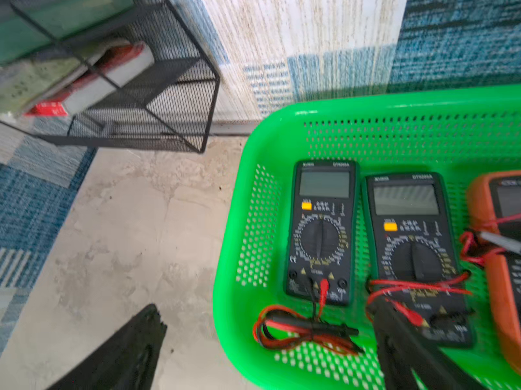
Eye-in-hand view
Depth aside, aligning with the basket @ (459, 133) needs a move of 20.6cm to the right and 3.7cm up.
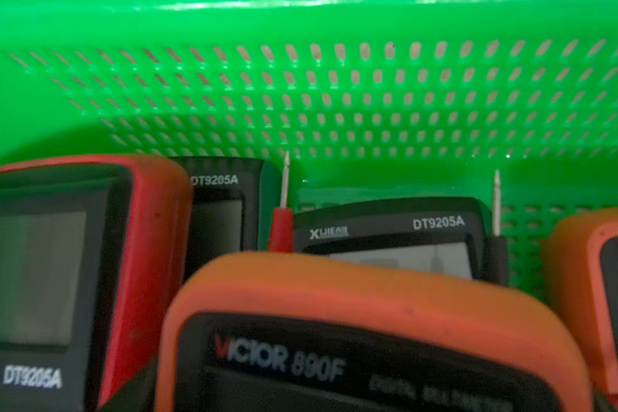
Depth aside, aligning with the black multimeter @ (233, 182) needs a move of 4.7cm to the left and 1.8cm up.
